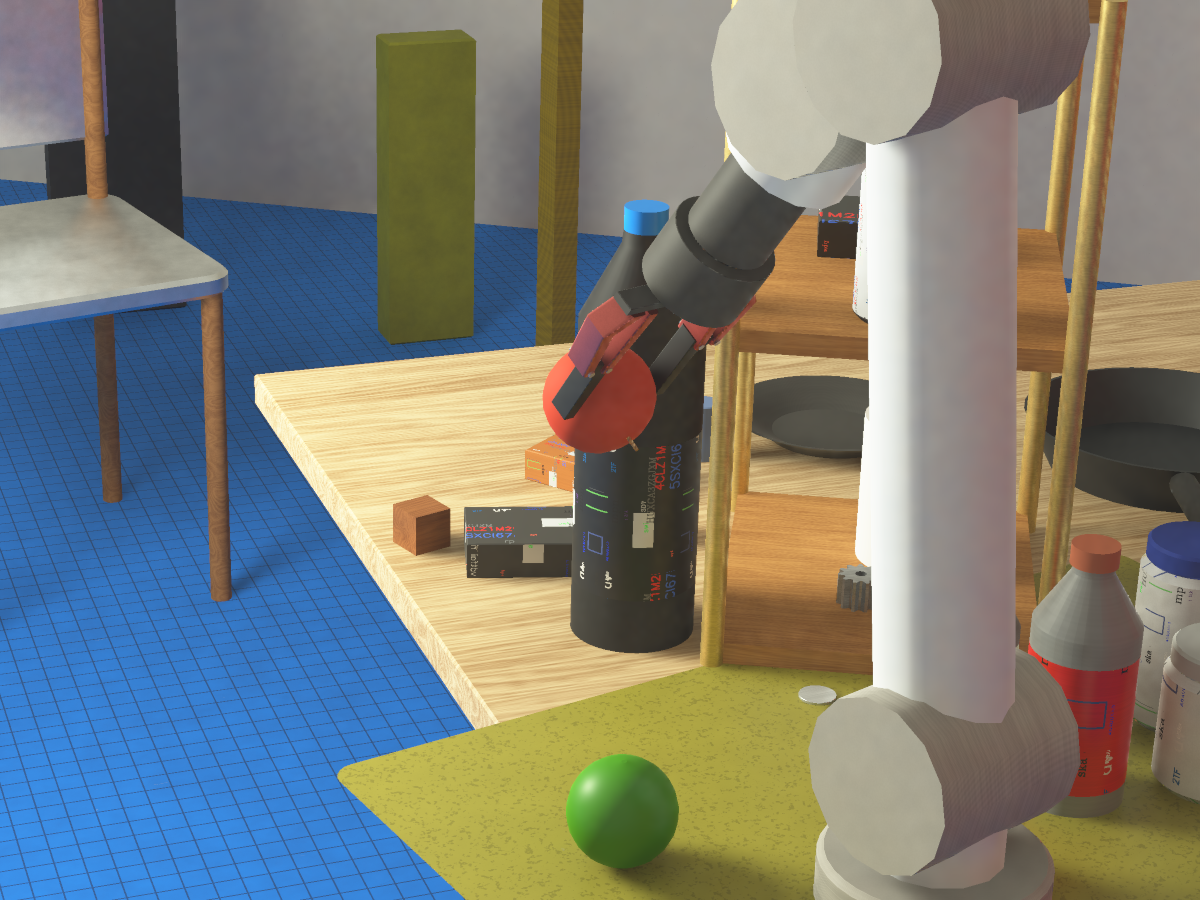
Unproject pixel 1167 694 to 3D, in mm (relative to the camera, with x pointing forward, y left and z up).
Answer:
(1552, -355, -153)

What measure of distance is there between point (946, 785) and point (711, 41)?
351.7 centimetres

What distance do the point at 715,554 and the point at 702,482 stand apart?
0.341 metres

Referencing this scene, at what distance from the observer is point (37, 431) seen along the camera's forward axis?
152.31 inches

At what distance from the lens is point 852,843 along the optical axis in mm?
1398

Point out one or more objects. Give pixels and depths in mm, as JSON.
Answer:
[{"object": "bottle", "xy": [1093, 668], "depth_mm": 1499}, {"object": "block", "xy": [421, 525], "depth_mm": 1865}]

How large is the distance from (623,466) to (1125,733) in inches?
14.94

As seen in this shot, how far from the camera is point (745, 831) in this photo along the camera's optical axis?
151.2 cm

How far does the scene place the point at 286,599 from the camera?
3.338 meters

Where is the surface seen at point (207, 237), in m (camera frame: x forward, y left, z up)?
(4.820, 0.763, 0.413)

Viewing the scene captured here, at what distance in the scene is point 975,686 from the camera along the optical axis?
1353 mm

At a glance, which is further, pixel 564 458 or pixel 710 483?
pixel 564 458

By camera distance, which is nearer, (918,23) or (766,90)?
(918,23)

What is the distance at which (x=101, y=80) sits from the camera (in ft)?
11.141

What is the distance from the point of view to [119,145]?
427.9cm

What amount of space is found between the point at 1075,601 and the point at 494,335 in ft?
9.494

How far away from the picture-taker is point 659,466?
5.513ft

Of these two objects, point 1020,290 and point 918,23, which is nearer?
point 918,23
